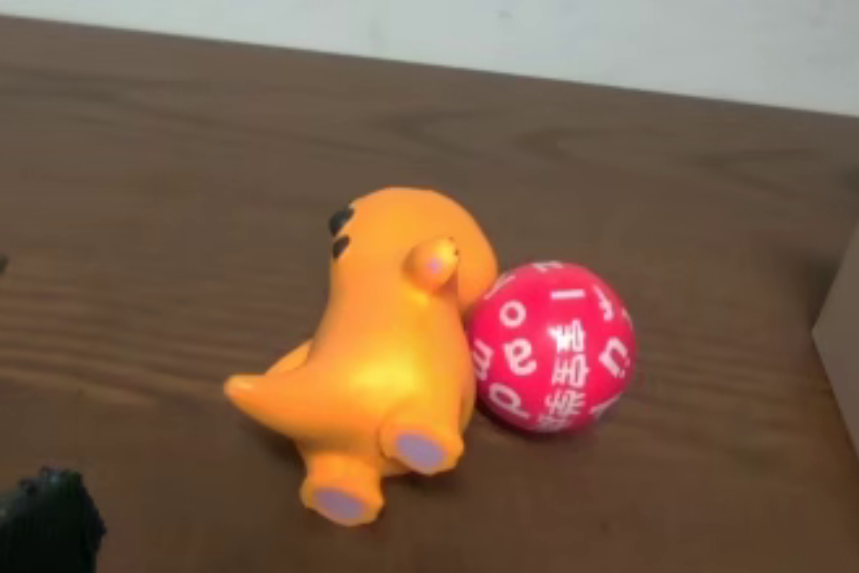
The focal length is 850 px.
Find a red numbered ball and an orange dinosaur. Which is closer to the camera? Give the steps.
Red numbered ball: at (553, 332), depth ≈ 29.2 cm
Orange dinosaur: at (365, 394), depth ≈ 25.3 cm
Compare the depths: 25.3 < 29.2
Closer: orange dinosaur
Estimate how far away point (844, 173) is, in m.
0.547
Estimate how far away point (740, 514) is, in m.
0.305
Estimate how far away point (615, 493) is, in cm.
30.7
